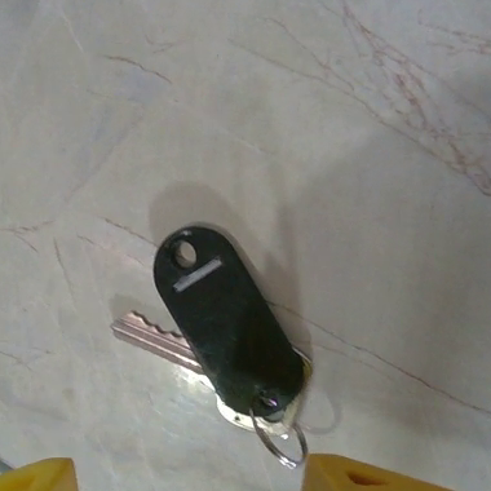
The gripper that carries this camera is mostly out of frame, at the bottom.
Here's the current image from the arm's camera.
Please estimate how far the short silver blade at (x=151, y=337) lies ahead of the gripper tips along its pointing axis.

About 4.7 centimeters, forward only.

